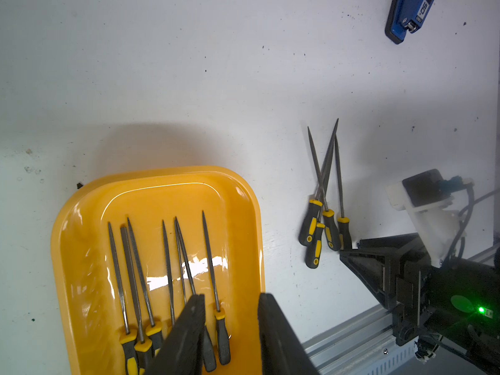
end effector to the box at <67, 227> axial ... 63 millimeters
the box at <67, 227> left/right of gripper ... left
